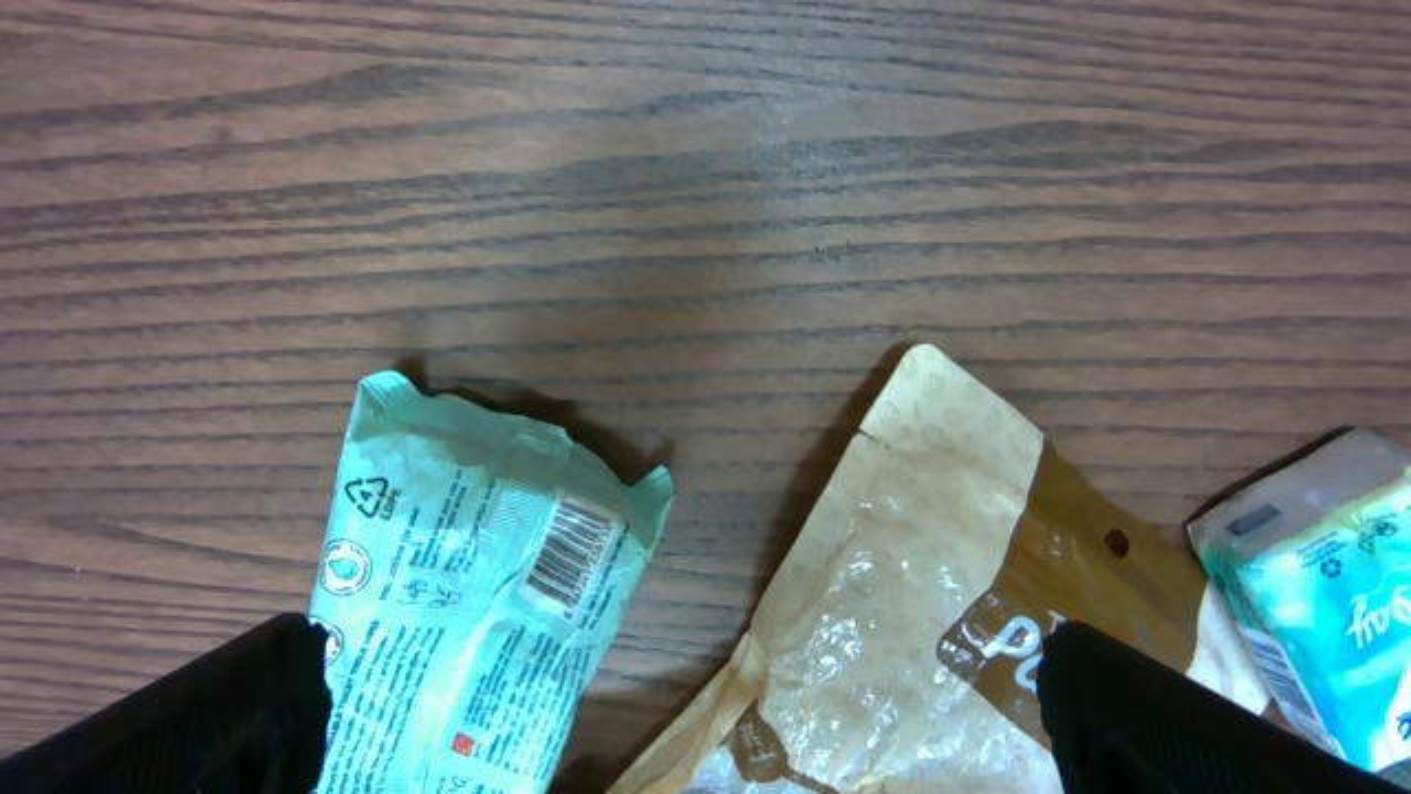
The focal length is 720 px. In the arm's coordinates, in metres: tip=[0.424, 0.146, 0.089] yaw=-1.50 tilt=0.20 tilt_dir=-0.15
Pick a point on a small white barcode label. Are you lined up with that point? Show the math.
Small white barcode label: at (585, 526)
Going straight down, the gripper lands at: (684, 446)
Offset right in the picture: about -0.023 m
Offset up in the picture: about -0.012 m
Picture right, in the arm's axes = (cos(yaw), sin(yaw)) = (cos(-1.50), sin(-1.50)) = (0.071, -0.997)
Picture up, in the arm's axes = (-sin(yaw), cos(yaw)) = (0.997, 0.071)
Move = offset right * picture right + offset up * picture up = -0.023 * (0.071, -0.997) + (-0.012) * (0.997, 0.071) = (-0.014, 0.022) m
Target = tip + move = (0.424, 0.146) + (-0.014, 0.022) = (0.410, 0.168) m
Distance to move = sqrt((-0.014)^2 + 0.022^2) = 0.026 m
Lined up (within 0.02 m)? 0.026 >= 0.02, so no
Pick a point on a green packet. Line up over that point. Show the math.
Green packet: at (492, 532)
Going straight down, the gripper lands at: (684, 446)
Offset right in the picture: about -0.044 m
Offset up in the picture: about -0.014 m
Picture right, in the arm's axes = (cos(yaw), sin(yaw)) = (cos(-1.50), sin(-1.50)) = (0.071, -0.997)
Picture up, in the arm's axes = (-sin(yaw), cos(yaw)) = (0.997, 0.071)
Move = offset right * picture right + offset up * picture up = -0.044 * (0.071, -0.997) + (-0.014) * (0.997, 0.071) = (-0.017, 0.043) m
Target = tip + move = (0.424, 0.146) + (-0.017, 0.043) = (0.407, 0.189) m
Distance to move = sqrt((-0.017)^2 + 0.043^2) = 0.046 m
Already lined up (within 0.02 m)? 0.046 >= 0.02, so no
